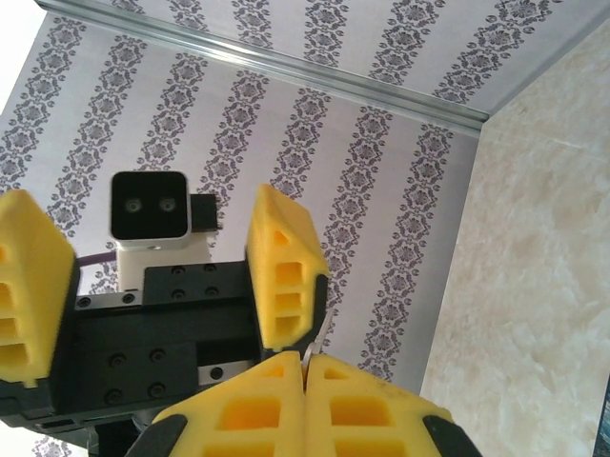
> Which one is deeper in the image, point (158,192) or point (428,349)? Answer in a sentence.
The more distant is point (428,349).
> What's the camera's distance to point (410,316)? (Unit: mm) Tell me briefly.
731mm from the camera.
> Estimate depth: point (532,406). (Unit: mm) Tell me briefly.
Looks like 371mm.
